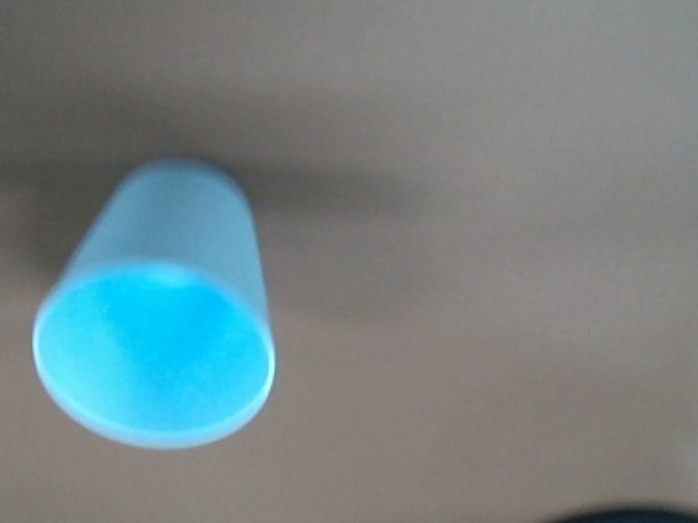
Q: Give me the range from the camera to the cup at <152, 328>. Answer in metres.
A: 0.295 metres
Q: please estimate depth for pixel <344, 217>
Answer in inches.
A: 12.1 inches
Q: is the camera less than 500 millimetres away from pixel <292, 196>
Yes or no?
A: yes
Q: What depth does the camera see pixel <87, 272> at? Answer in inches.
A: 8.5 inches
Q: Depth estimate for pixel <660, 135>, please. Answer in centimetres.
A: 29.3 centimetres
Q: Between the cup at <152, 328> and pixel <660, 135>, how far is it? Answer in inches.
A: 8.2 inches
